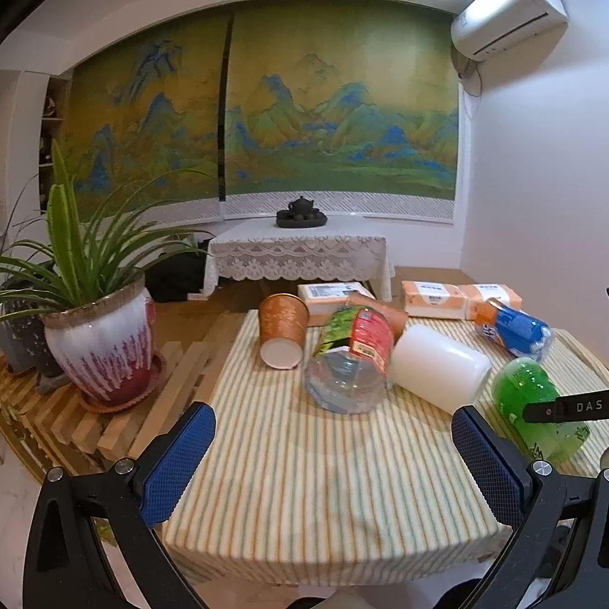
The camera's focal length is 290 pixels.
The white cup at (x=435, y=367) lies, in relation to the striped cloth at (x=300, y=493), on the right side of it in the image.
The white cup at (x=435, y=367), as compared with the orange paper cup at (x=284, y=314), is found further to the right in the image.
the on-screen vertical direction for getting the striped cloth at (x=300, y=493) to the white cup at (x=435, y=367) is up
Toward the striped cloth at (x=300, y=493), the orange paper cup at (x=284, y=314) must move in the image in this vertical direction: down.
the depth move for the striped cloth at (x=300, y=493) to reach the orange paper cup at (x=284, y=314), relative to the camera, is farther
